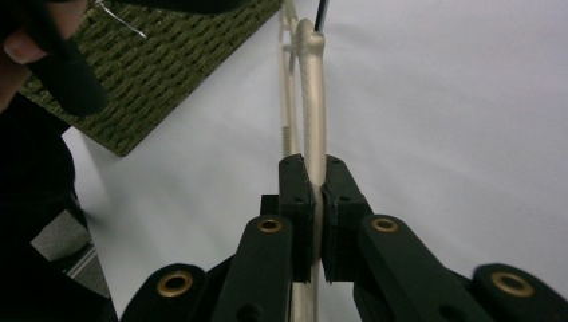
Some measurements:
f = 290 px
- The cream bar @ column 311, row 87 and pixel column 235, row 207: which of them is farther from the lens?
1. pixel column 235, row 207 2. the cream bar @ column 311, row 87
- 1. pixel column 235, row 207
- the depth at pixel column 445, row 148?
1. 28 cm 2. 18 cm
- 2. 18 cm
- distance camera pixel column 456, row 165
1. 17 cm 2. 8 cm
- 1. 17 cm
- At what distance from the camera does pixel column 236, row 240 appear?
1. 5 cm 2. 10 cm 3. 2 cm 4. 20 cm
- 4. 20 cm
- Any idea how far pixel column 236, row 240 is from the cream bar @ column 311, row 87?
1. 8 cm 2. 14 cm
- 2. 14 cm
- Order pixel column 531, row 252 and pixel column 394, row 193 by distance to the camera: which is closest?
1. pixel column 531, row 252 2. pixel column 394, row 193
- 1. pixel column 531, row 252
- In this picture, how far from the camera is pixel column 417, row 116?
1. 33 cm 2. 20 cm 3. 55 cm
- 2. 20 cm
